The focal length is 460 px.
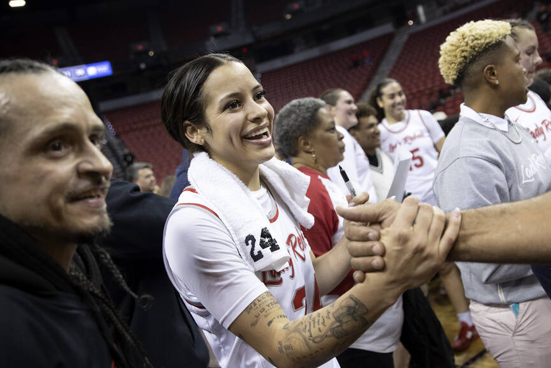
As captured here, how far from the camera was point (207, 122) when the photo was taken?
150 centimetres

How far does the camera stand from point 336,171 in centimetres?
291

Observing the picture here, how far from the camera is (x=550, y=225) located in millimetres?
853

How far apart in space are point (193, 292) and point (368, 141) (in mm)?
2751

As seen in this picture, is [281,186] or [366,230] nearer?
[366,230]

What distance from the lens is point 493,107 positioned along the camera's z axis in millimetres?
1941

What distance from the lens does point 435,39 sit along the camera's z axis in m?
19.2

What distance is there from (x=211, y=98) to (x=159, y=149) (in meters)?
18.7

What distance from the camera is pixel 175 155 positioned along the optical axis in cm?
1900

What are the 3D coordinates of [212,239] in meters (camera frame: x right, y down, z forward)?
(-0.16, 0.14, 1.19)

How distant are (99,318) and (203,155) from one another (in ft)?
2.11

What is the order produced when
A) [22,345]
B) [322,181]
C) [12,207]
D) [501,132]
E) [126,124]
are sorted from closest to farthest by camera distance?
1. [22,345]
2. [12,207]
3. [501,132]
4. [322,181]
5. [126,124]

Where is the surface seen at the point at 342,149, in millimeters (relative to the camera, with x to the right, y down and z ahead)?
(392, -202, 2663)

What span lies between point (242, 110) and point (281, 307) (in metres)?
0.64

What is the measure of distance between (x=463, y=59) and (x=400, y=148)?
0.83 metres

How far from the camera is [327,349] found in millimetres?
1047

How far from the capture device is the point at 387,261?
107 centimetres

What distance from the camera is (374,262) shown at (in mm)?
1074

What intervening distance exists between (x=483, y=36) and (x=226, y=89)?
121 centimetres

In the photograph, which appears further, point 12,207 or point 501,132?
point 501,132

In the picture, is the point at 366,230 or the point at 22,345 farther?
the point at 366,230

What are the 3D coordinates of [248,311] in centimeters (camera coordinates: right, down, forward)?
(-7, 32, 113)

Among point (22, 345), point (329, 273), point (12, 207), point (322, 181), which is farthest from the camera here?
point (322, 181)
